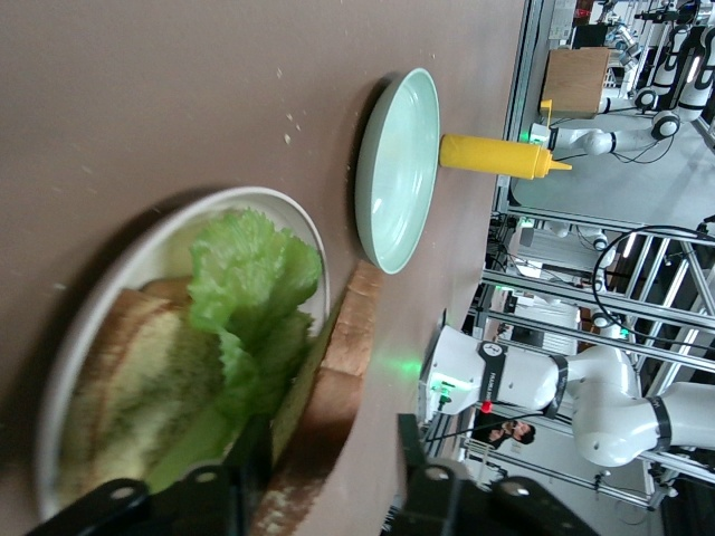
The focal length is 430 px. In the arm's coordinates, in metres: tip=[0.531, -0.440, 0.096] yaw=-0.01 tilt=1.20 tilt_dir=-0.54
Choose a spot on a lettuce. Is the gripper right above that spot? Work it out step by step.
Lettuce: at (251, 290)
Going straight down, the gripper lands at: (173, 375)
Gap right in the image ≈ 0.039 m
Gap up in the image ≈ 0.025 m
Image right, in the arm's axes = (cos(yaw), sin(yaw)) = (cos(-0.01), sin(-0.01)) = (1.000, -0.010)
Image up, in the arm's axes = (-sin(yaw), cos(yaw)) = (0.010, 1.000)
Move = gap right × image right + gap up × image up = 0.039 × (1.000, -0.010) + 0.025 × (0.010, 1.000) = (0.039, 0.025) m
Target = tip + move = (0.531, -0.440) + (0.039, 0.025) = (0.570, -0.415) m
Length of the move = √(0.039² + 0.025²) = 0.046 m
Lined up (within 0.02 m)? 0.046 ≥ 0.02, so no
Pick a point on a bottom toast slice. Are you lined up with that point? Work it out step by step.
Bottom toast slice: at (134, 381)
Going straight down, the gripper lands at: (173, 375)
Gap right in the image ≈ -0.016 m
Gap up in the image ≈ 0.011 m
Image right, in the arm's axes = (cos(yaw), sin(yaw)) = (cos(-0.01), sin(-0.01)) = (1.000, -0.010)
Image up, in the arm's axes = (-sin(yaw), cos(yaw)) = (0.010, 1.000)
Move = gap right × image right + gap up × image up = -0.016 × (1.000, -0.010) + 0.011 × (0.010, 1.000) = (-0.016, 0.011) m
Target = tip + move = (0.531, -0.440) + (-0.016, 0.011) = (0.515, -0.429) m
Length of the move = √((-0.016)² + 0.011²) = 0.019 m
Lined up (within 0.02 m)? 0.019 < 0.02, so yes
